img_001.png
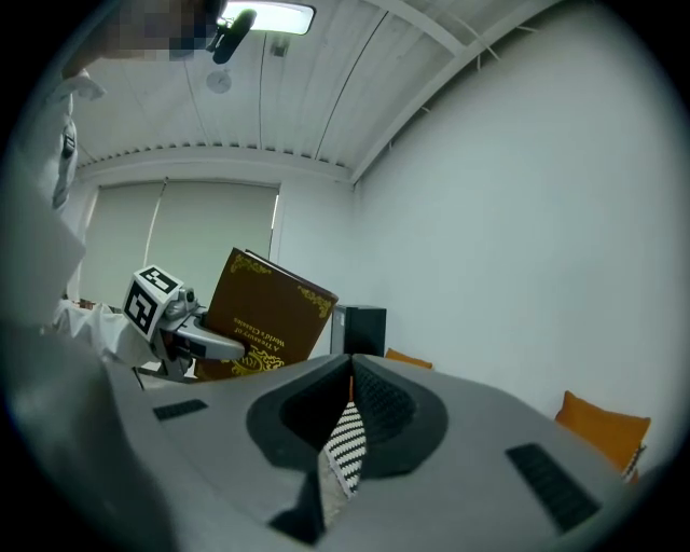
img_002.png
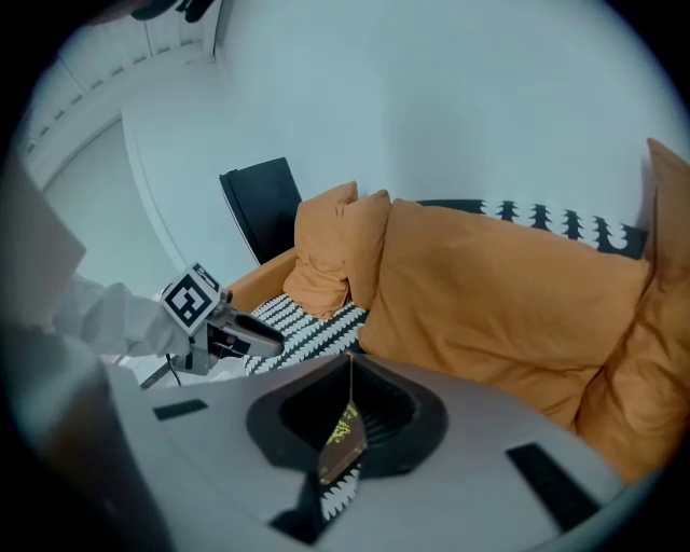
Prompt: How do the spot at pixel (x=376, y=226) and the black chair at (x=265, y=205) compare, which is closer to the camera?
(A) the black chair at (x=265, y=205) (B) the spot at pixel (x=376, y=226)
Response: (B)

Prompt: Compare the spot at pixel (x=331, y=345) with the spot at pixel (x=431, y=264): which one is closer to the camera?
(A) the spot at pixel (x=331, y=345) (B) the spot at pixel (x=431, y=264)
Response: (B)

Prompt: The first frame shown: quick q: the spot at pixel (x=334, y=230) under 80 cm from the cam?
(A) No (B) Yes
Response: (A)

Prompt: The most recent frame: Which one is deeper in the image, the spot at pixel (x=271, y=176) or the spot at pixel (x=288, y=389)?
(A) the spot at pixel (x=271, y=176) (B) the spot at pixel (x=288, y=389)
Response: (A)

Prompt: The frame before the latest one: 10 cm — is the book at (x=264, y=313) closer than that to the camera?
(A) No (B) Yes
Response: (A)

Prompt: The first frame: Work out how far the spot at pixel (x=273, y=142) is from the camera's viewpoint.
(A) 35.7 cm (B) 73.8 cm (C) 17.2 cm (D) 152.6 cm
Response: (D)

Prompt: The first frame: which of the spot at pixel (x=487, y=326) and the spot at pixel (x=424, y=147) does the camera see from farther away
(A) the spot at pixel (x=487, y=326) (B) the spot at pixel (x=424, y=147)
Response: (B)

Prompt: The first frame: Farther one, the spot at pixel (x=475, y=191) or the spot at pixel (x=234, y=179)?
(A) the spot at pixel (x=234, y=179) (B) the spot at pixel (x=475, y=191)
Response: (A)

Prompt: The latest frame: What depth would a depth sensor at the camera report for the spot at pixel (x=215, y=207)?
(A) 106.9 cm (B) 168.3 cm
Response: (A)

